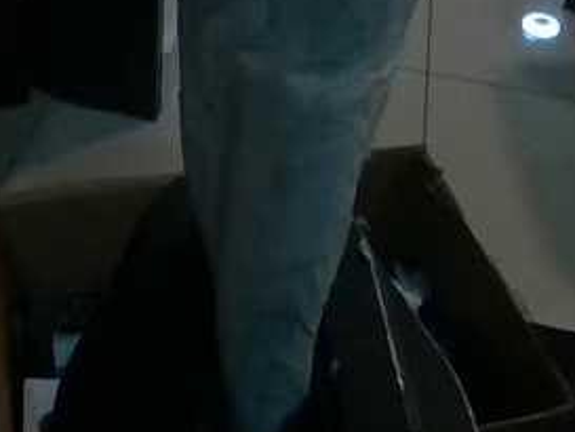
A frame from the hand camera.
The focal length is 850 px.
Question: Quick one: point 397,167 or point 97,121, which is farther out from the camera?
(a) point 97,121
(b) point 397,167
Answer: (a)

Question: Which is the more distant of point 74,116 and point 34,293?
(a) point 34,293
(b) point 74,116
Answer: (b)

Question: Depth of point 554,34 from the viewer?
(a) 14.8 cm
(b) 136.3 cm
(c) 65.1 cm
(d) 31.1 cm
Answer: (b)

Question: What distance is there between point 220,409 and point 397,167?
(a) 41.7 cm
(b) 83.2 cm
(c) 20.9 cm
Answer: (b)

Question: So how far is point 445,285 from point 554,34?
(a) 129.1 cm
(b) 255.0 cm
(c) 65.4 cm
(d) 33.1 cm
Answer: (c)

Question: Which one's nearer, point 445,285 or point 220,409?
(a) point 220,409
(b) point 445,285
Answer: (a)

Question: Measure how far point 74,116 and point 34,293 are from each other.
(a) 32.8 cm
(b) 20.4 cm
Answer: (a)

